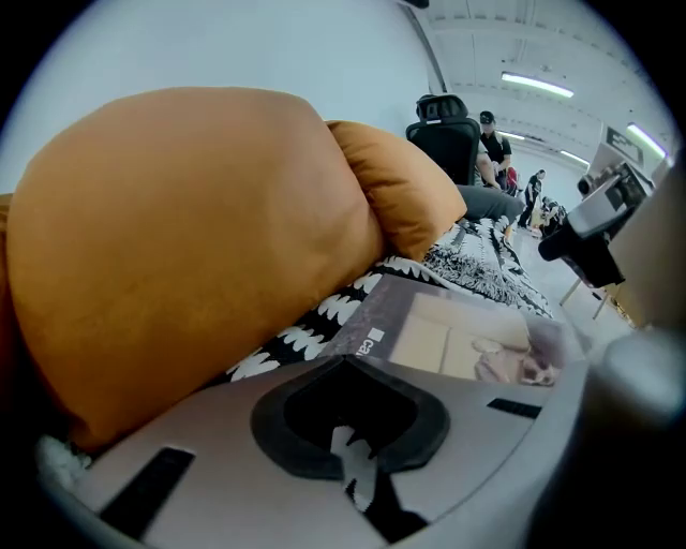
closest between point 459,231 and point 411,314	Point 411,314
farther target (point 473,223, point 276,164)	Point 473,223
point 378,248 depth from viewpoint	0.264 m
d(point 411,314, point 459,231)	0.381 m
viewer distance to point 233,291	0.115 m
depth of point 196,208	0.089 m
